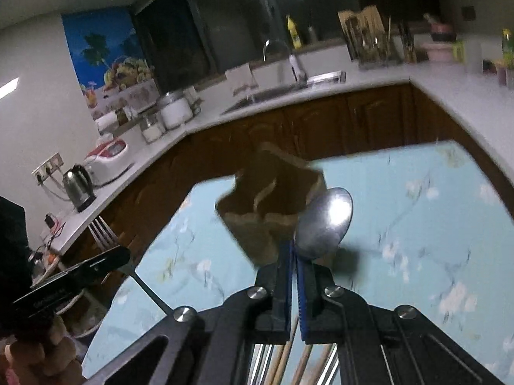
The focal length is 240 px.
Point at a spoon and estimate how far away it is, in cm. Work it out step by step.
Position in the image: (327, 221)
Opposite edges: (305, 258), (341, 188)
Apparent size = √((341 - 305)² + (258 - 188)²) = 79 px
Real size ≈ 3.5 cm
Depth = focal length × real size / apparent size = 240 × 3.5 / 79 = 10.6 cm
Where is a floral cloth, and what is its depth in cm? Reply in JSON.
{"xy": [421, 247], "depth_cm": 30.7}
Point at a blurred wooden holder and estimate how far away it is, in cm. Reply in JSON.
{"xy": [274, 204], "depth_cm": 32.4}
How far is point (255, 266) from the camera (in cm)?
38.8
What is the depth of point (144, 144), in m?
1.707
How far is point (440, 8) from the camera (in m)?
1.151
